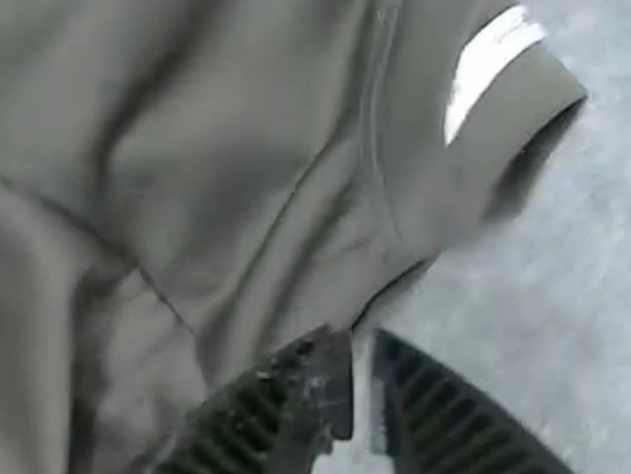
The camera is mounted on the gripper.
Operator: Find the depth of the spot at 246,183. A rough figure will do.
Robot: about 21 centimetres
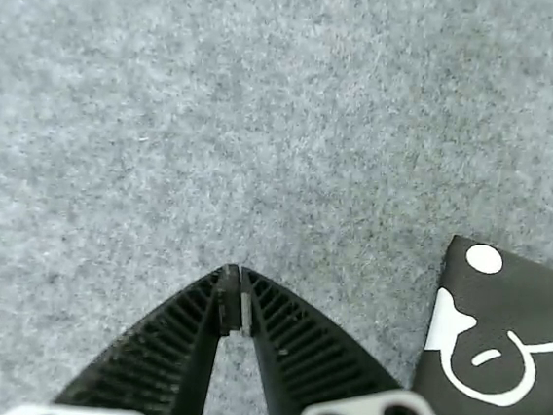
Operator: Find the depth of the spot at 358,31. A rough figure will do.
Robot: about 16 centimetres
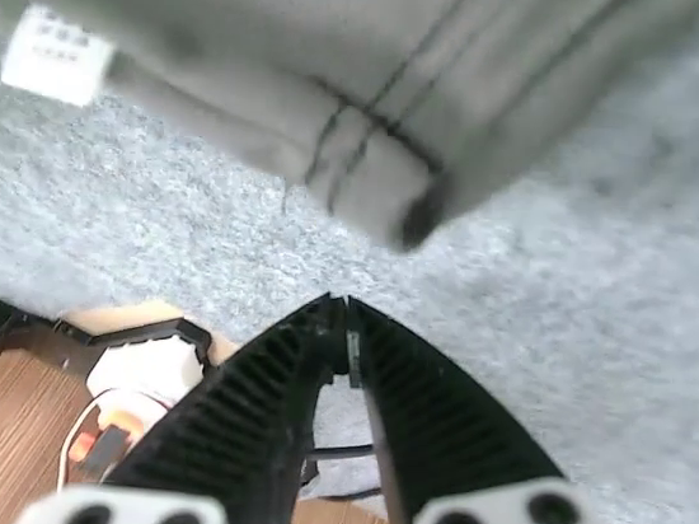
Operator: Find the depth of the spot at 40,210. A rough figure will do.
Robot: about 21 centimetres
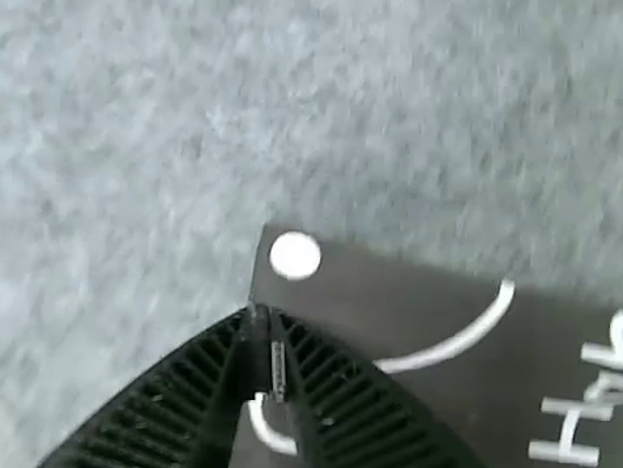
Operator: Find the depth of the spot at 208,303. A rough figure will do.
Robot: about 15 centimetres
